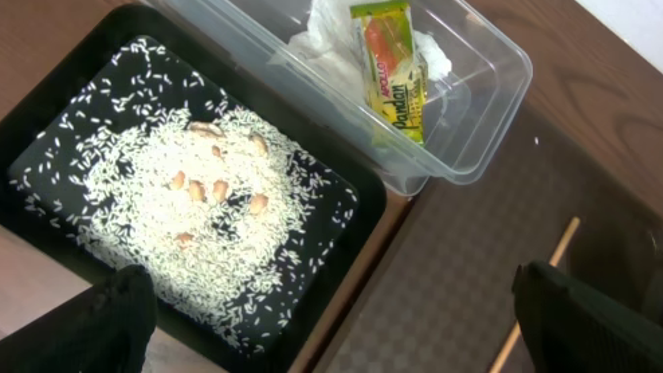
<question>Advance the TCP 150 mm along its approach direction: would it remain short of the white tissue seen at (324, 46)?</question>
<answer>Yes</answer>
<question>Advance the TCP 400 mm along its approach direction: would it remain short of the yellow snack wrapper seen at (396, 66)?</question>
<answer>No</answer>
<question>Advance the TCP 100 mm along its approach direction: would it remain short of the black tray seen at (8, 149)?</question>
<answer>Yes</answer>
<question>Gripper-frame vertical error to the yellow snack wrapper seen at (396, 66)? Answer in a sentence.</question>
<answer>The up/down offset of the yellow snack wrapper seen at (396, 66) from the tool axis, in gripper coordinates, is 4.8 cm down.</answer>
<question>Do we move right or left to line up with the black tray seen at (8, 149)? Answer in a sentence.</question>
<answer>With the gripper as reference, the black tray seen at (8, 149) sits to the left.</answer>
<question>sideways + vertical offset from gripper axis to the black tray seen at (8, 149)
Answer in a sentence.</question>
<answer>To line the gripper up with the black tray seen at (8, 149) in its own frame, it should move 24.6 cm to the left and 8.4 cm down.</answer>
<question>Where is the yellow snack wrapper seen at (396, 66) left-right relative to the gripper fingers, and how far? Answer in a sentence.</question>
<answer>Relative to the jaws, the side-to-side position of the yellow snack wrapper seen at (396, 66) is 5.8 cm to the right.</answer>
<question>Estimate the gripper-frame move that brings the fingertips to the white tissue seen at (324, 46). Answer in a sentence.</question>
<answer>Using the gripper's own axes, the move from the fingertips to the white tissue seen at (324, 46) is 0.8 cm to the left, 3.4 cm down and 32.7 cm forward.</answer>
